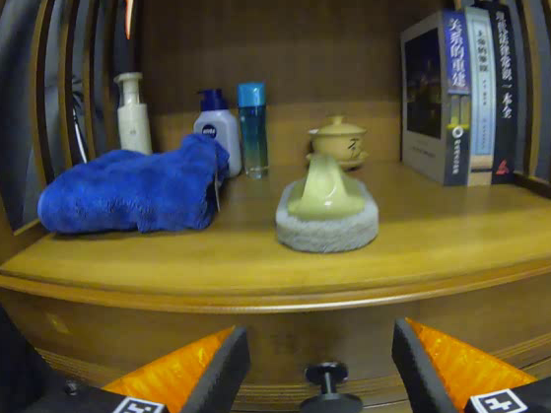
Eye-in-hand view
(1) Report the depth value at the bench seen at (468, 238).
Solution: Around 8.4 inches.
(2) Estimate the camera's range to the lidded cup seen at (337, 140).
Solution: Around 16.7 inches.
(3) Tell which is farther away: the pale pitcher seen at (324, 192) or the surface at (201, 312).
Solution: The pale pitcher seen at (324, 192).
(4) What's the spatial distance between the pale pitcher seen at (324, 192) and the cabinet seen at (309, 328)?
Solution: Around 4.1 inches.
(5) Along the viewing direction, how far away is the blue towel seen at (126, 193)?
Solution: Around 9.7 inches.
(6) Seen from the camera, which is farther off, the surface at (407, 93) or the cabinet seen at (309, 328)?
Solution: The surface at (407, 93).
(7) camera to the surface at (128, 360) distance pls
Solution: Around 8.2 inches.
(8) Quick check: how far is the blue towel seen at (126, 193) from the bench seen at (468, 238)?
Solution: Around 10.8 inches.
